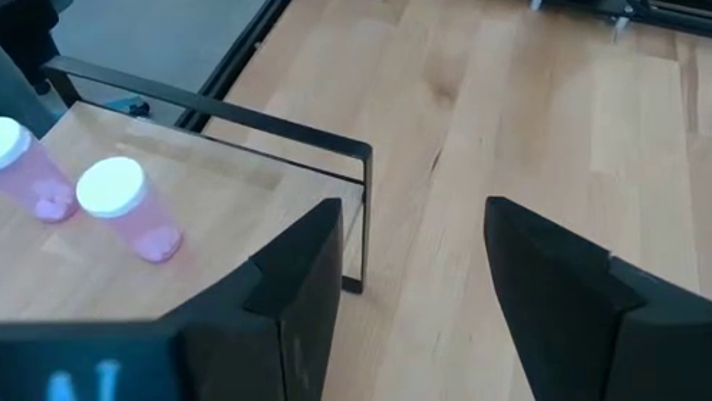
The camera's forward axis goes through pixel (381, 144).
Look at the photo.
Quick one: the small white-capped medicine bottle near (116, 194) relative to the gripper fingertips, in millimetres, axes x right, y down, z forward?
(-120, 5, 85)
